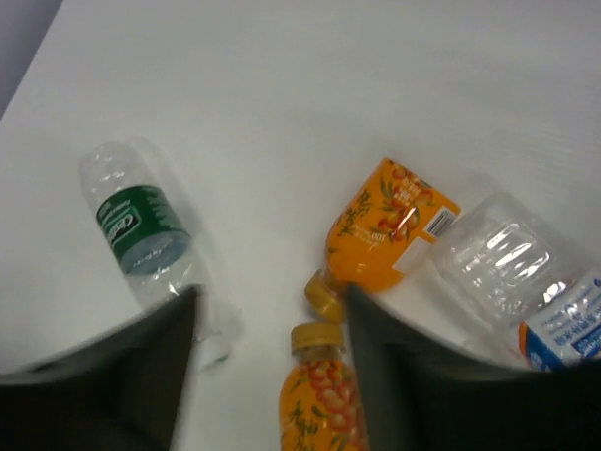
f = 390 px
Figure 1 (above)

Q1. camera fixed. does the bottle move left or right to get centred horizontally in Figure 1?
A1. left

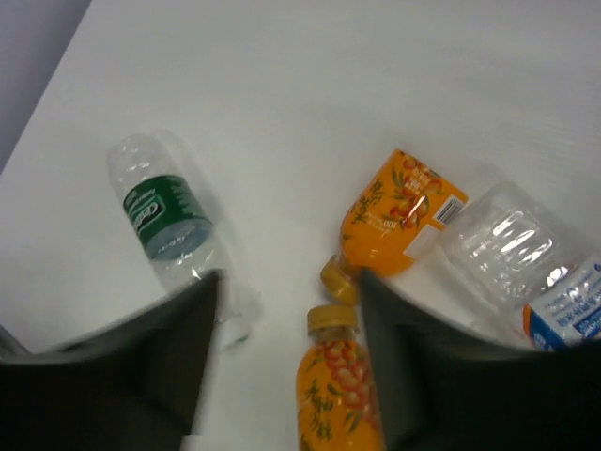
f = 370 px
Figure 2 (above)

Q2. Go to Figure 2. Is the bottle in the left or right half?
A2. right

